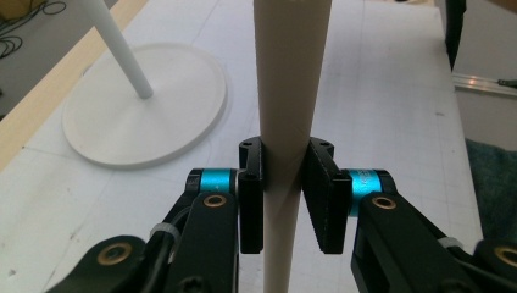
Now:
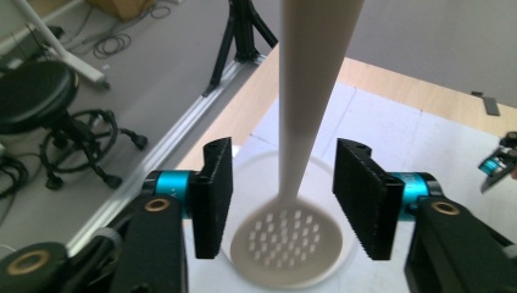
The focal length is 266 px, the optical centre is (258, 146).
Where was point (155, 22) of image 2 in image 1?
[49, 19]
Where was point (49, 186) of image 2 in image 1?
out of view
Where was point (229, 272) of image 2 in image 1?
[83, 169]
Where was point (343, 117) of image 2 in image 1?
[213, 11]
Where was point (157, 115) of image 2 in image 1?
hidden
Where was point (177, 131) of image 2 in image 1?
hidden
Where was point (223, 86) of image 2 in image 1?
hidden
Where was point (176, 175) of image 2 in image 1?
on the gripper
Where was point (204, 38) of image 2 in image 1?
hidden
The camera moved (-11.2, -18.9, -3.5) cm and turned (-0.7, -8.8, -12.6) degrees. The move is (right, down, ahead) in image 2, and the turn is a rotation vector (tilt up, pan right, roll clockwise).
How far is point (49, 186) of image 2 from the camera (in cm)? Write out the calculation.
Same point in image 1: out of view, so can't triangulate
Depth ~ 116.2 cm
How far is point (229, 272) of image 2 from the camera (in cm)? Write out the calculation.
Same point in image 1: (83, 169)
Lens distortion: small
With the camera's turn undone = (83, 169) rotated by (0.7, 8.8, 12.6) degrees = (136, 133)
Disparity in y = 133 - 272 = -139 px
Pixels from centre = 133 - 146 = -13 px
Depth = (focal length * move down - pixels from centre * move ahead) / disparity = (266 * (-18.9) - (-13) * (-3.5)) / (-139) = (-5027.4 - 45.5) / (-139) = -5072.9 / (-139) = 36.5 cm
